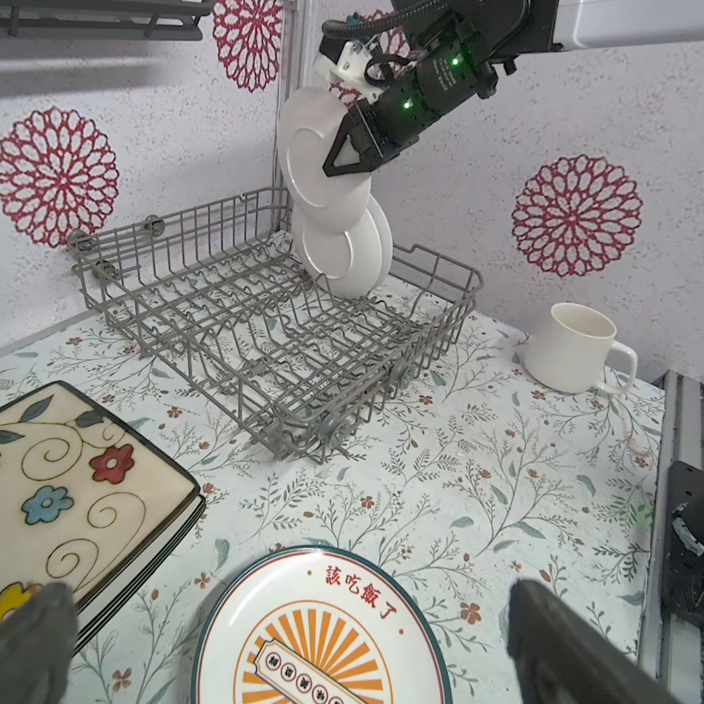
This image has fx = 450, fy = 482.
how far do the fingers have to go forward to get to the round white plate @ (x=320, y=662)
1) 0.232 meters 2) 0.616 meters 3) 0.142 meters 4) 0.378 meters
3) 0.142 meters
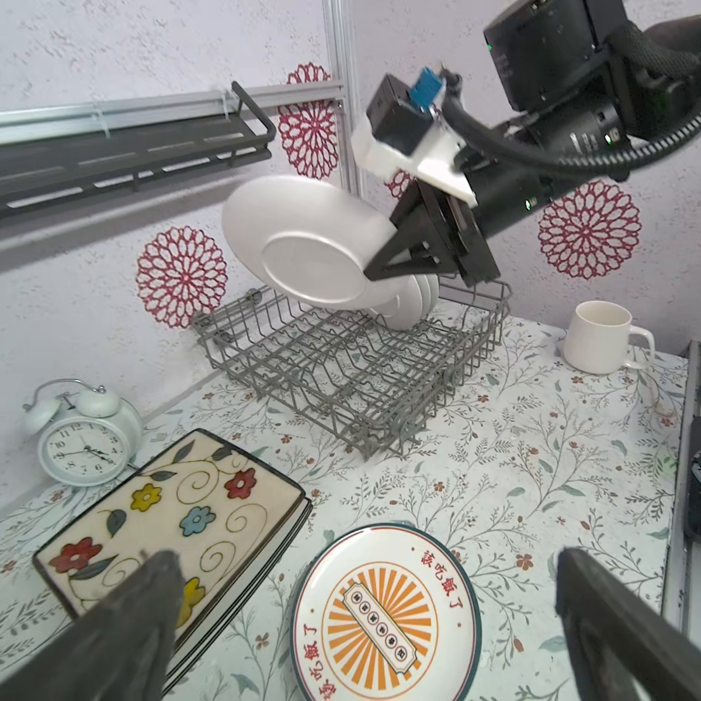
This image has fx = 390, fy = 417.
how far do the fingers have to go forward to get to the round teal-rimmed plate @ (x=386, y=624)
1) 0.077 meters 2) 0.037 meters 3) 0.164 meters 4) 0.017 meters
3) 0.164 meters
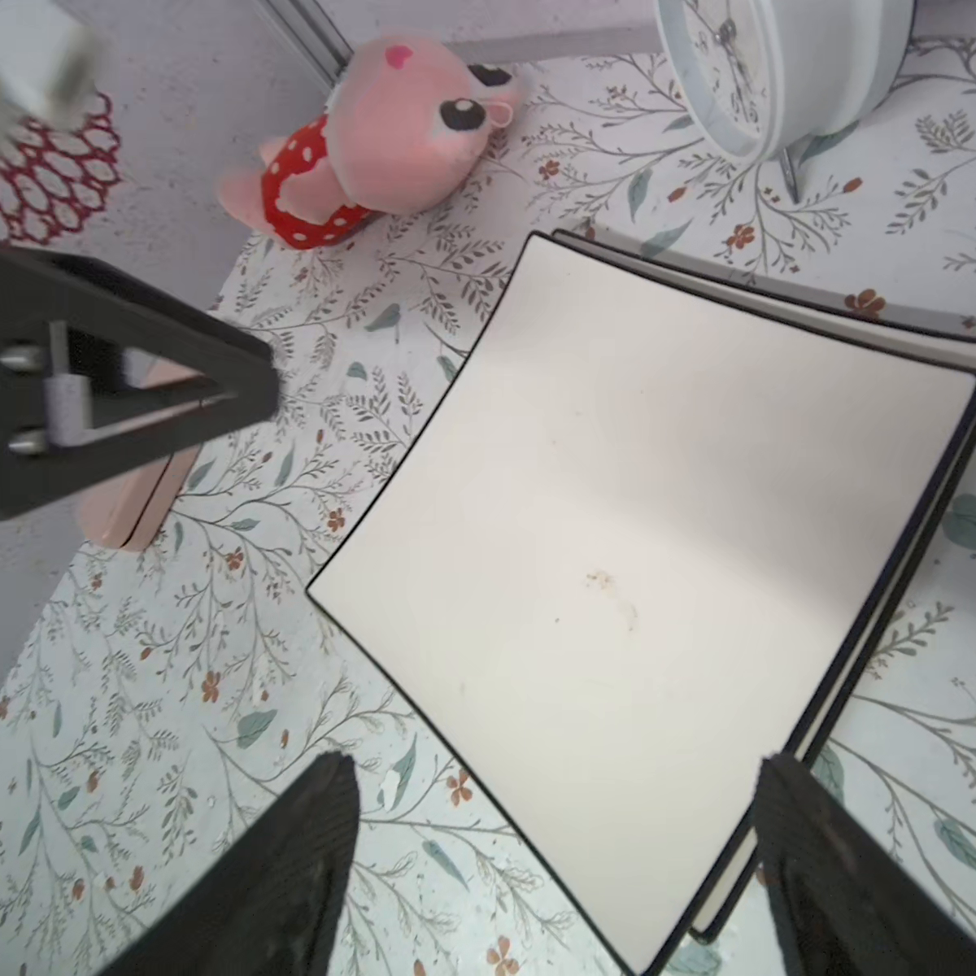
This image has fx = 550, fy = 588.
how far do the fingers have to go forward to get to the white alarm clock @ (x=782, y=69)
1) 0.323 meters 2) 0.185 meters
2) 0.185 meters
